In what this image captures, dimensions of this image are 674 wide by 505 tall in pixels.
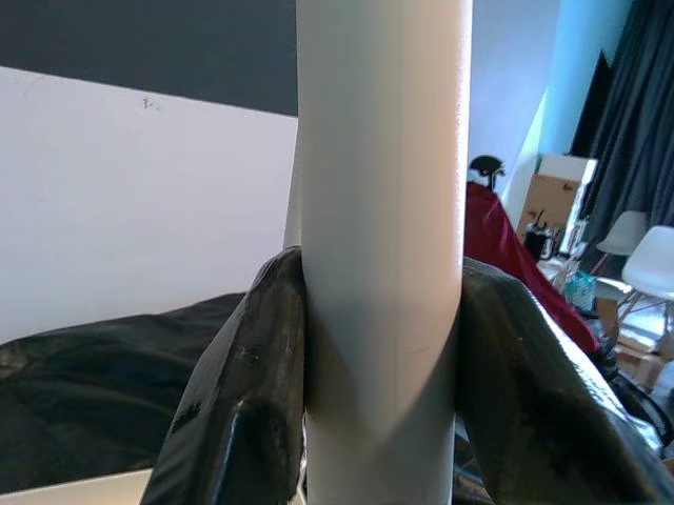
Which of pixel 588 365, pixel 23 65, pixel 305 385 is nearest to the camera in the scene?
pixel 588 365

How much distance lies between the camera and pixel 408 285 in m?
0.07

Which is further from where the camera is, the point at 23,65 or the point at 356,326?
the point at 23,65

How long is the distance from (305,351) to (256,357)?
2.0 centimetres

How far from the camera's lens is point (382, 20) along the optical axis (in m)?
0.06

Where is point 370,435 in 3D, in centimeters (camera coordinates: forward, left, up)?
(7.4, -0.5, -3.3)

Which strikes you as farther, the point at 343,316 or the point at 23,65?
the point at 23,65

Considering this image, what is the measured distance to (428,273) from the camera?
70mm

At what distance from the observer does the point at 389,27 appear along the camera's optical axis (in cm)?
6.5

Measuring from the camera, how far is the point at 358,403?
0.241ft

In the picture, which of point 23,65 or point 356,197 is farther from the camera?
point 23,65

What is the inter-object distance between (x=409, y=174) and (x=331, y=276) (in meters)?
0.02

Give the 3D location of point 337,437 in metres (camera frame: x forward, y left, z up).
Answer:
(0.077, 0.001, -0.034)

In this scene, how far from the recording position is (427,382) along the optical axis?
73 mm

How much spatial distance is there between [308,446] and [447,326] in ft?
0.12

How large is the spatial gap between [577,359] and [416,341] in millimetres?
24

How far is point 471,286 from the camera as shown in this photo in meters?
0.07

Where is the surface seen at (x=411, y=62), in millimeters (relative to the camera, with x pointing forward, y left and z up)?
(65, -11, 29)

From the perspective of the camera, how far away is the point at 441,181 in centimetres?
6.9

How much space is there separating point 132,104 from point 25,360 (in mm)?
332

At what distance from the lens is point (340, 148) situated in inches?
2.73

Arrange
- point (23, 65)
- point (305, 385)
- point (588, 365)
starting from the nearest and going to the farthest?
point (588, 365), point (305, 385), point (23, 65)
